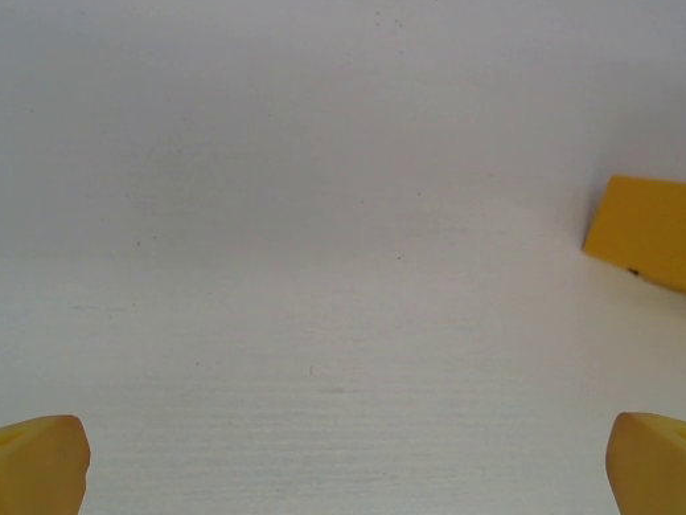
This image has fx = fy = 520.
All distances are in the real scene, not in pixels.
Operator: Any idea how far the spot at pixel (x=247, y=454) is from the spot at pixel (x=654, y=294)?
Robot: 21.8 cm
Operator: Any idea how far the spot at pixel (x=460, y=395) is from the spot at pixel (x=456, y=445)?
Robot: 2.2 cm
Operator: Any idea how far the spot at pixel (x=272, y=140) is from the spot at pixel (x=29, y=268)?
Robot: 11.0 cm
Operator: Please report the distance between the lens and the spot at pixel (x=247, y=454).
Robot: 20.6 cm
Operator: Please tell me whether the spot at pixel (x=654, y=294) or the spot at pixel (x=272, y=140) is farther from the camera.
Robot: the spot at pixel (x=654, y=294)
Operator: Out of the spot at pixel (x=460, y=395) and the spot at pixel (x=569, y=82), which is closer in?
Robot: the spot at pixel (x=460, y=395)
